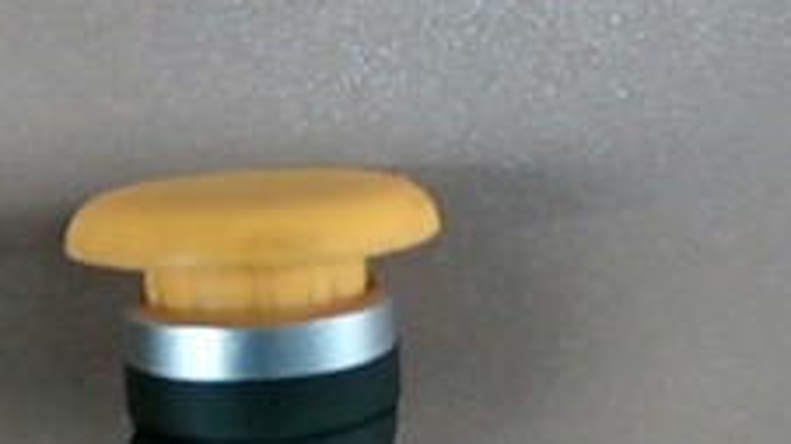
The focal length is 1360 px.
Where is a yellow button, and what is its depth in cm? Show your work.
Position in the image: (236, 242)
Edge pixels: (68, 244), (411, 244)
Apparent size = 411 - 68 = 343 px
Physical size ≈ 3.7 cm
Depth = focal length * physical size / apparent size = 1360 * 3.7 / 343 = 14.7 cm
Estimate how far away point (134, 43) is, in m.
0.16
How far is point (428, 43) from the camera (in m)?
0.16
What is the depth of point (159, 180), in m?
0.16
